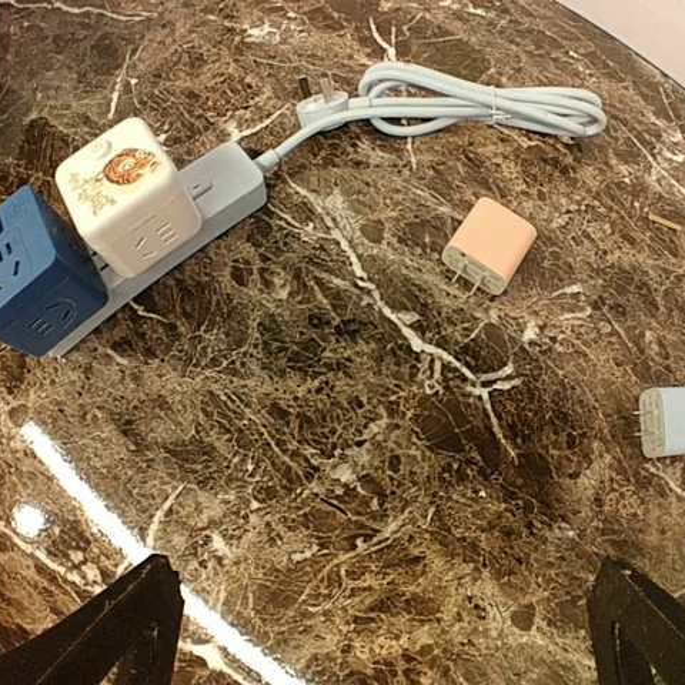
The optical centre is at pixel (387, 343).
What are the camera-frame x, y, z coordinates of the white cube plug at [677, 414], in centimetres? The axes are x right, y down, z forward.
(17.2, 4.2, 25.2)
